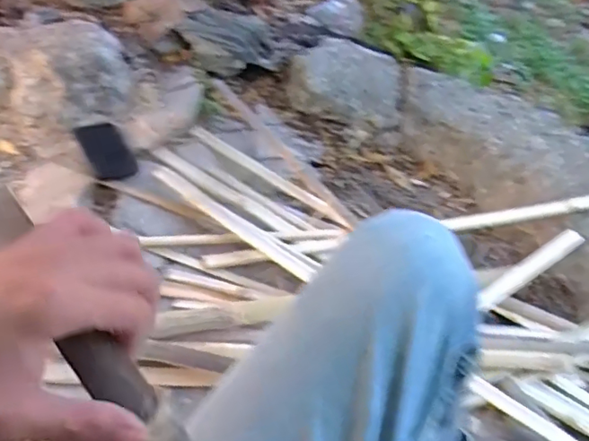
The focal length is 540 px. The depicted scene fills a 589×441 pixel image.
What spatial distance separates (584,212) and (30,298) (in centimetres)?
102.8

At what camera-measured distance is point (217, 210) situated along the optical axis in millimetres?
965

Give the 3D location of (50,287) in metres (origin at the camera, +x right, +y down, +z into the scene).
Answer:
(-0.107, 0.030, 0.249)

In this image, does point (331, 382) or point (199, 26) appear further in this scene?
point (199, 26)

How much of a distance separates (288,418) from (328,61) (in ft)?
3.510

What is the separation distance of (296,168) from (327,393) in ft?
2.663

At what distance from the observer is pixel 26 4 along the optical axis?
1.333 meters

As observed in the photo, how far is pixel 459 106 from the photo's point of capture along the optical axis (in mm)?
1224

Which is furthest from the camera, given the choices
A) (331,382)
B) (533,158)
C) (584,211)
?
(533,158)

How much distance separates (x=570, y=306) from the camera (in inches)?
38.14

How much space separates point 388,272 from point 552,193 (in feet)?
2.674

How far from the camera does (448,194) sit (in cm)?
116.2

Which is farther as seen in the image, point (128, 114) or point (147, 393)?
point (128, 114)

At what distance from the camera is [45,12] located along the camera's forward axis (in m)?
1.241

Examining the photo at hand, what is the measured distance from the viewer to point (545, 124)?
3.996 ft

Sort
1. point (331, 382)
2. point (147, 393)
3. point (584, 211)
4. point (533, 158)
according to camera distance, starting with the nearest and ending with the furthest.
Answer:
1. point (147, 393)
2. point (331, 382)
3. point (584, 211)
4. point (533, 158)

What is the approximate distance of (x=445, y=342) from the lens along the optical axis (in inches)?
14.24

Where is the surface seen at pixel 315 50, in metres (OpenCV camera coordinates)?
(0.050, -0.397, 1.271)

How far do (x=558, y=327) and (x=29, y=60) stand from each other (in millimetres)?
1108

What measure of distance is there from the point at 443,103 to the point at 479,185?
203 millimetres

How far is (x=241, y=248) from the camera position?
0.930 m

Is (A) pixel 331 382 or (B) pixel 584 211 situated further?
(B) pixel 584 211

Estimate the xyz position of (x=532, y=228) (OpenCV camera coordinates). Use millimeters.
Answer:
(466, 15, 1035)
